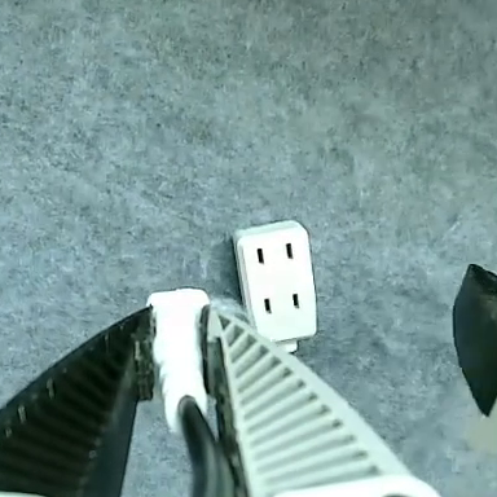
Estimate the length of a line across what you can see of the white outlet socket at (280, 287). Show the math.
Physical span ≈ 3.1 cm
Endpoints: (241, 294), (314, 282)
Apparent span = √((314 − 241)² + (294 − 282)²) = 74 px
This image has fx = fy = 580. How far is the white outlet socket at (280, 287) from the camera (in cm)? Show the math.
Distance from the camera = focal length × physical span ÷ apparent span = 580 × 3.1 ÷ 74 = 24.3 cm
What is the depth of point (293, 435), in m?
0.092
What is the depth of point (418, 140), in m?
0.255
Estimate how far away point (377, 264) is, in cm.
26.3
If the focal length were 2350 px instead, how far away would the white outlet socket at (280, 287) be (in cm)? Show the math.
Distance from the camera = focal length × physical span ÷ apparent span = 2350 × 3.1 ÷ 74 = 98.4 cm
